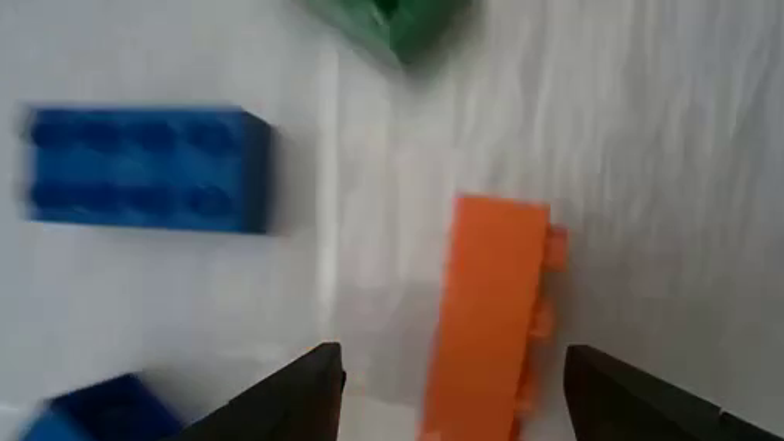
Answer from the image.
Drawing a vertical line through the orange brick at [490, 356], how many of the long blue brick at [143, 167] and the orange brick at [490, 356] lie strictly to its left in the picture: none or one?
=> one
If this photo were rotated 90 degrees clockwise, would the long blue brick at [143, 167] be above or below the orange brick at [490, 356]?
=> above
